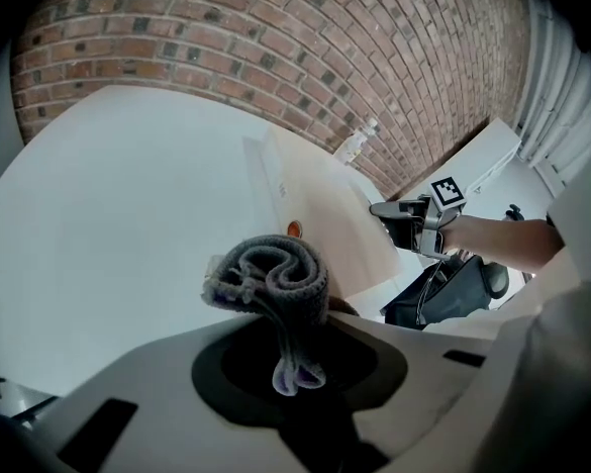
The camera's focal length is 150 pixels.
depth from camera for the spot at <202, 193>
7.2 inches
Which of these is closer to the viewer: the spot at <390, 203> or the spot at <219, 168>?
the spot at <219, 168>
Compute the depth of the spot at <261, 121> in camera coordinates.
16.2 inches
